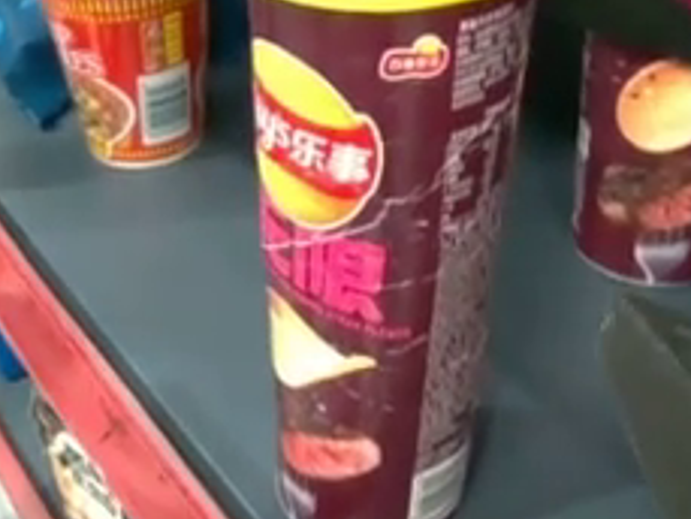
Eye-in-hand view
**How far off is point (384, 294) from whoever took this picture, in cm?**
26

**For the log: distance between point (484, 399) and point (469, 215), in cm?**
15

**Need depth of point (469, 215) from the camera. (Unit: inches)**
10

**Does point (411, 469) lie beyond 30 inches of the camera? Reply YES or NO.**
NO

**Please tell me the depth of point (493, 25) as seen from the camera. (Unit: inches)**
9

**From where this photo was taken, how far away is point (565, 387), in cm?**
40

